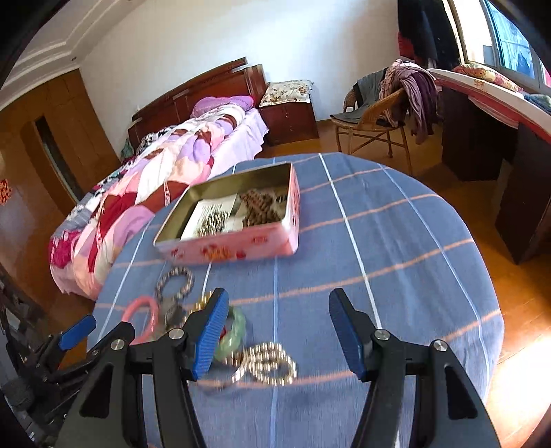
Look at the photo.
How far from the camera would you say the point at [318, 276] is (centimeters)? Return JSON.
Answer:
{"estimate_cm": 21.3}
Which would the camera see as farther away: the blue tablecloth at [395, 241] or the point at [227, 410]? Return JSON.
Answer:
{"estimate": "blue tablecloth at [395, 241]"}
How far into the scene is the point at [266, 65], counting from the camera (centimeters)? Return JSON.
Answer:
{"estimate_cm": 172.8}
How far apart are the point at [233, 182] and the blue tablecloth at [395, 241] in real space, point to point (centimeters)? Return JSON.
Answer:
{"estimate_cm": 26.9}
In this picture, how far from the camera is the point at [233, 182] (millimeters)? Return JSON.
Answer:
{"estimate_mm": 350}
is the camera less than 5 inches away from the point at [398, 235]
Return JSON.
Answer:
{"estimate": false}
